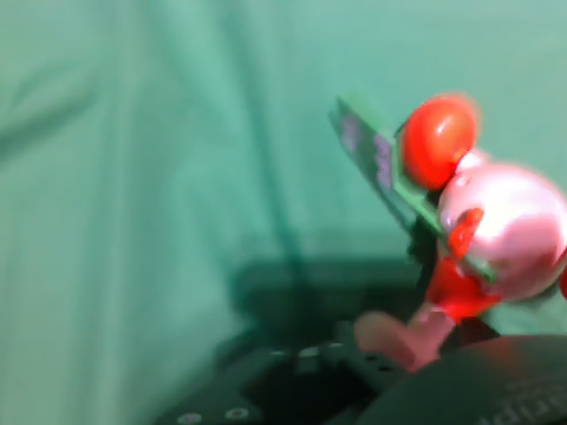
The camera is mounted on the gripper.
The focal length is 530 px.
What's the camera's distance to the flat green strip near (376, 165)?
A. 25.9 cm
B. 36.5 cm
A. 25.9 cm
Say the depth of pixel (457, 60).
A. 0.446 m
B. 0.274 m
B. 0.274 m
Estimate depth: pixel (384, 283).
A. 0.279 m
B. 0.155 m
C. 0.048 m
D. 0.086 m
A. 0.279 m
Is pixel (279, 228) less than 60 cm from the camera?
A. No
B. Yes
B. Yes
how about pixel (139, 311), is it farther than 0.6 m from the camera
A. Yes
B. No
B. No
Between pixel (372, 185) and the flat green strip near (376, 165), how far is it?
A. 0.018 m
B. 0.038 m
A. 0.018 m
